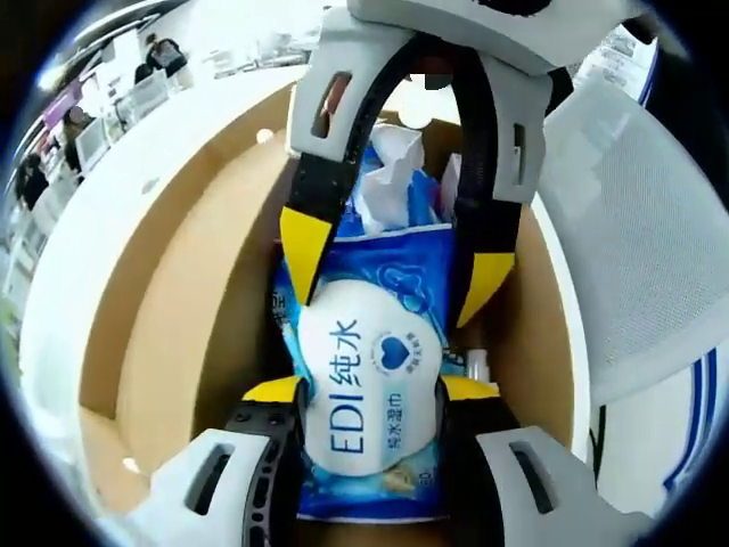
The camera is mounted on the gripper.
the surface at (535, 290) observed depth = 4.7in.
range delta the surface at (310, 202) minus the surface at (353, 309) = -1.3in.
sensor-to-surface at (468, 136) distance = 3.3in.
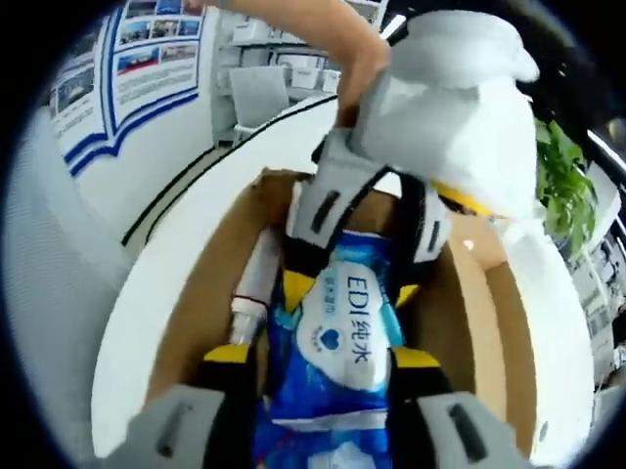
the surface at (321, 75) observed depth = 57.4in.
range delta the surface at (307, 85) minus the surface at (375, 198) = 54.4in.
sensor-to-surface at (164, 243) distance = 7.8in.
